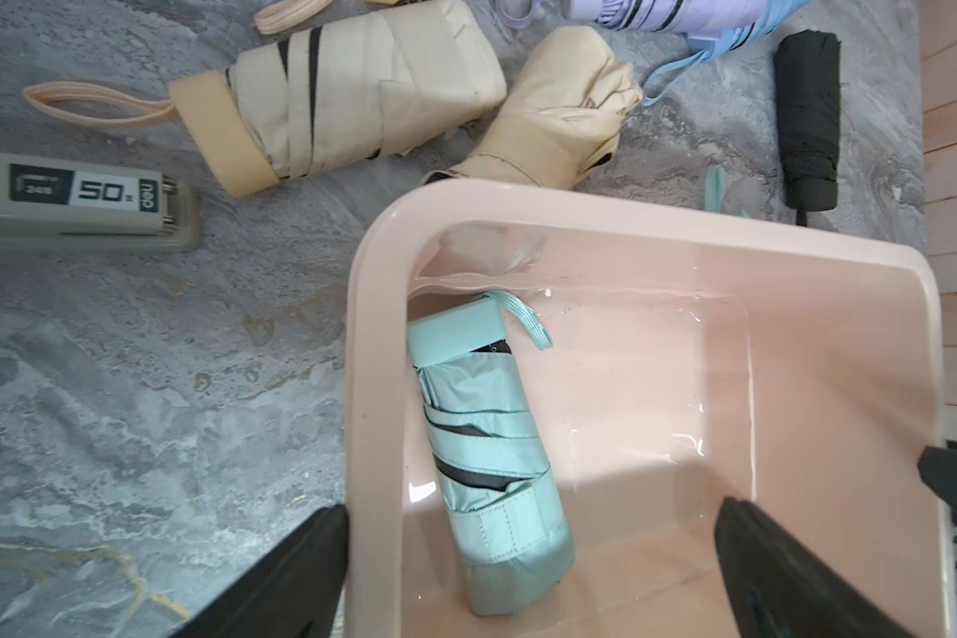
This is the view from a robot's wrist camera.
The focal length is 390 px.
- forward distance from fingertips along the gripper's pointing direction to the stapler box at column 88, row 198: 92 millimeters
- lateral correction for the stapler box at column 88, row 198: left
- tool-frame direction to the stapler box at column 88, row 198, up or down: up
